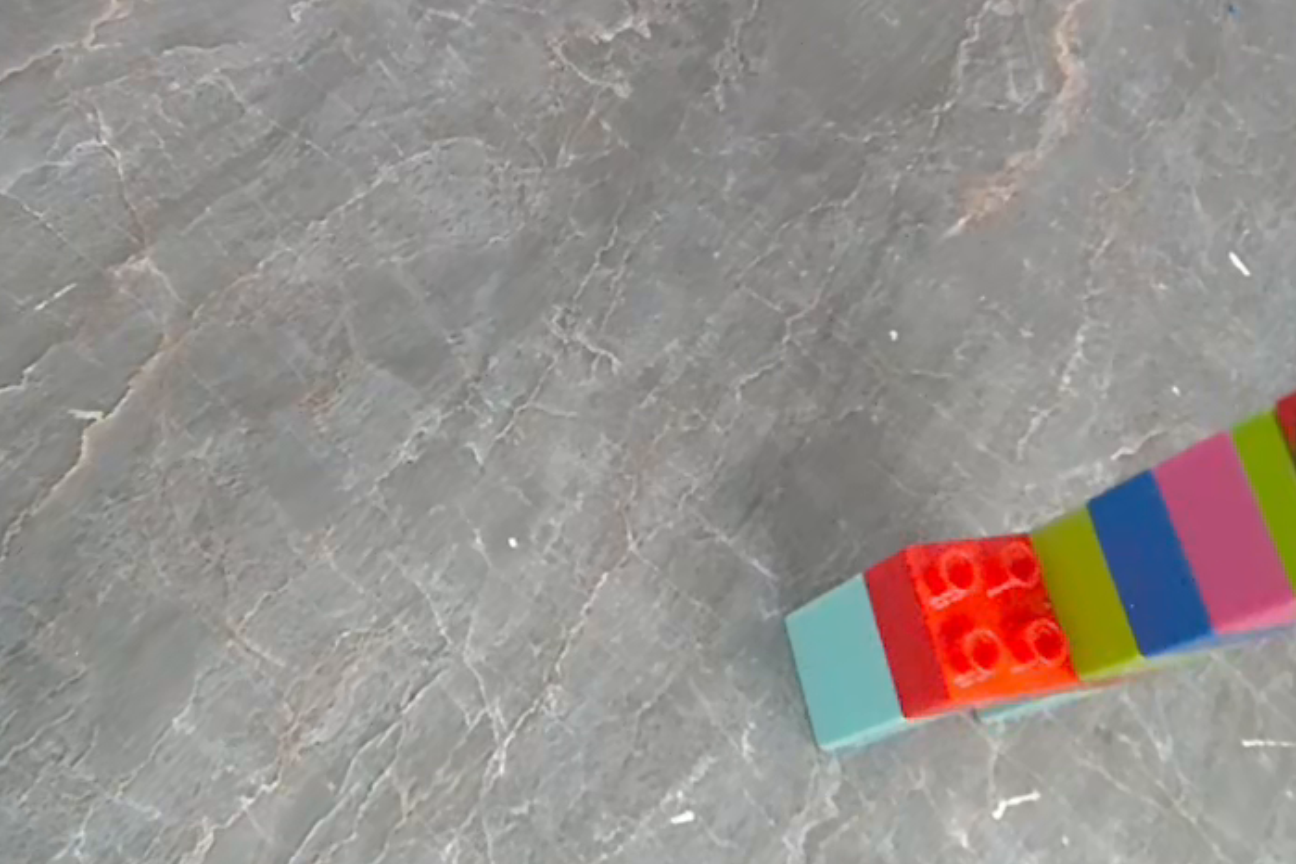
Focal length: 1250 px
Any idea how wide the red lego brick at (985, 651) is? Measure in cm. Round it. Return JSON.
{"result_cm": 4}
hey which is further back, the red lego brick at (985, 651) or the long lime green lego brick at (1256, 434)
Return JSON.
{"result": "red lego brick"}
